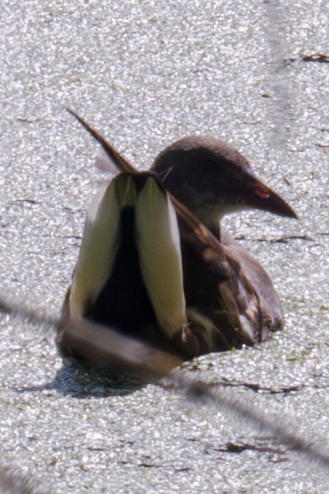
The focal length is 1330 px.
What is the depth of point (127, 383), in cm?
61.1
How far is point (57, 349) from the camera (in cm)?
63.5
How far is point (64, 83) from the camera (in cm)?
85.0
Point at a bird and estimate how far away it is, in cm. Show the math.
Position in the image: (175, 254)
Edge pixels: (156, 345), (201, 138)
Span in pixels = √((201 − 156)² + (345 − 138)²) = 212 px
True span ≈ 9.8 cm
Distance from the camera = focal length × true span ÷ span in pixels = 1330 × 9.8 ÷ 212 = 61.5 cm
